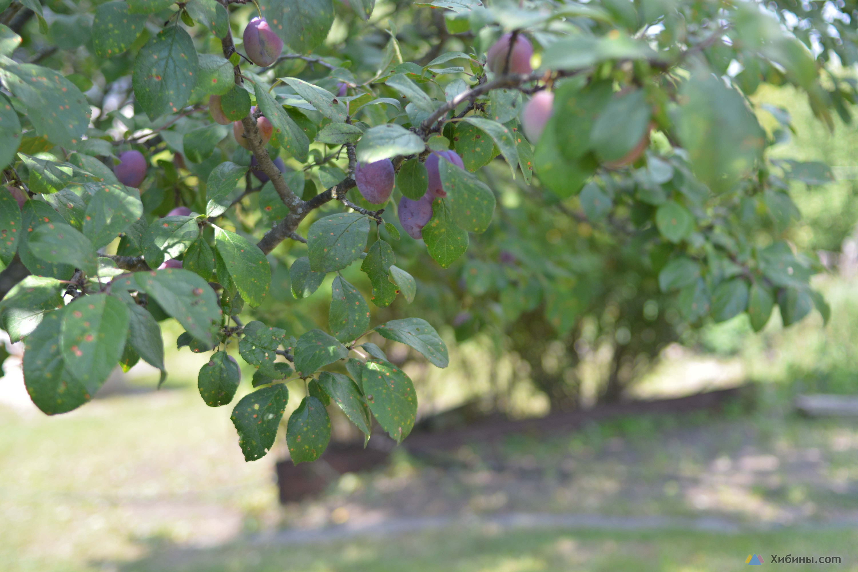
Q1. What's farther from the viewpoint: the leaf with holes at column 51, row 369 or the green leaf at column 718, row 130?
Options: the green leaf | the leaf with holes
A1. the leaf with holes

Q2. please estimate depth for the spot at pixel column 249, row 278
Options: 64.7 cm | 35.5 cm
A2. 64.7 cm

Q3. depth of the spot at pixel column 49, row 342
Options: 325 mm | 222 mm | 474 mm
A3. 474 mm

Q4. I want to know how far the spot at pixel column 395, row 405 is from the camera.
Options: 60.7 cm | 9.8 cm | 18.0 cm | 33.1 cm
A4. 60.7 cm

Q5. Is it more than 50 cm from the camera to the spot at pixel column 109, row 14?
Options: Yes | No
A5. Yes

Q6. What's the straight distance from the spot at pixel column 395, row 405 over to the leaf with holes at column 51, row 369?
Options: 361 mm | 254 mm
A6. 254 mm

